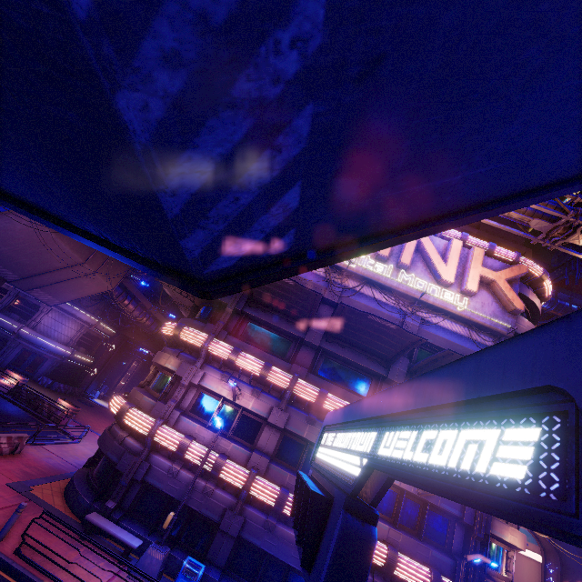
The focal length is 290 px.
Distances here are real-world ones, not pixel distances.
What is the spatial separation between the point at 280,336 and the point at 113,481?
10674 mm

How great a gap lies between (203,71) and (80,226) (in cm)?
196

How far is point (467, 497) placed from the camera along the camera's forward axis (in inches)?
43.8

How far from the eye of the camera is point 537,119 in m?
1.91

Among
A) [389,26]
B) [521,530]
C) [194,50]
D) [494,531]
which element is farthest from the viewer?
[521,530]

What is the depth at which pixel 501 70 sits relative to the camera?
146 centimetres

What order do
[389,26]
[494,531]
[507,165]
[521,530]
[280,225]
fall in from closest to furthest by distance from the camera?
[389,26] → [280,225] → [507,165] → [494,531] → [521,530]

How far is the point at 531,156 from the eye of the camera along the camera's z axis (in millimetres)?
2287

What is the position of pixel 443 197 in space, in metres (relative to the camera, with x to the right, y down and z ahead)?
(1.23, -0.75, 2.35)

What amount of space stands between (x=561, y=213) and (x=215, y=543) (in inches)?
983

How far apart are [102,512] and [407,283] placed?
18.9m

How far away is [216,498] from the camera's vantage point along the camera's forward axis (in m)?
13.3

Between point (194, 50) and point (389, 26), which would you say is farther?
point (389, 26)

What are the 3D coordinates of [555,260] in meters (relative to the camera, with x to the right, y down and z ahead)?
(52.03, -6.00, 57.31)

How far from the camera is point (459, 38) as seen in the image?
4.05 ft

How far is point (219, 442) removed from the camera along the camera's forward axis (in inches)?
562

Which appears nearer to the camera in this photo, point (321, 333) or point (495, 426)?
point (495, 426)

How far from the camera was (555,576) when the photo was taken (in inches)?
1277

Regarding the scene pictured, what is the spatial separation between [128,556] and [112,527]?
141cm

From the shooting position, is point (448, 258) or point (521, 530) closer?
point (448, 258)

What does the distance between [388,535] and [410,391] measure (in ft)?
50.7

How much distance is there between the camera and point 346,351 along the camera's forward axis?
16641 millimetres

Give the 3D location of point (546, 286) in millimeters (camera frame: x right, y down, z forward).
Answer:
(17435, -280, 19891)
